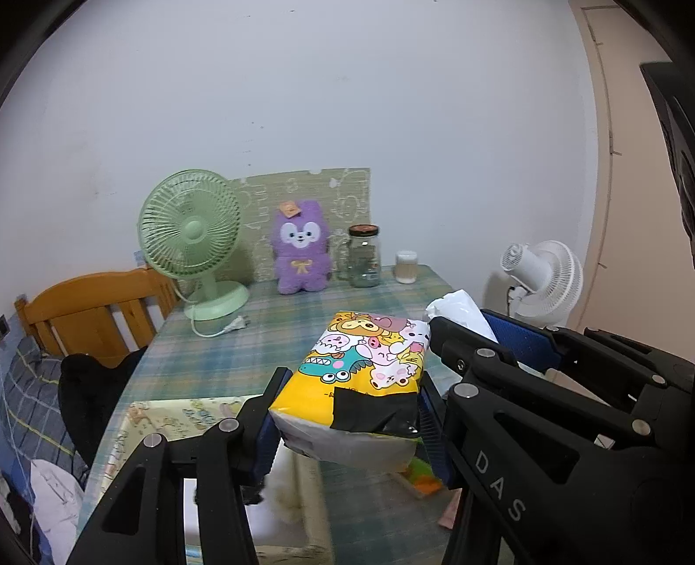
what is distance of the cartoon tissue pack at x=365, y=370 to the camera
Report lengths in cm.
10
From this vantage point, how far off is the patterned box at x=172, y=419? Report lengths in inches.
8
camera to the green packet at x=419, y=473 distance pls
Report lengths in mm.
212
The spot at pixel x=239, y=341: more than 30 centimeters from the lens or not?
Yes
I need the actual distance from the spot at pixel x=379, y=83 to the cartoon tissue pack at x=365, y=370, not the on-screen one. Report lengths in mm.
728
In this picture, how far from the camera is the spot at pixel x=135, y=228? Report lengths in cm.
57
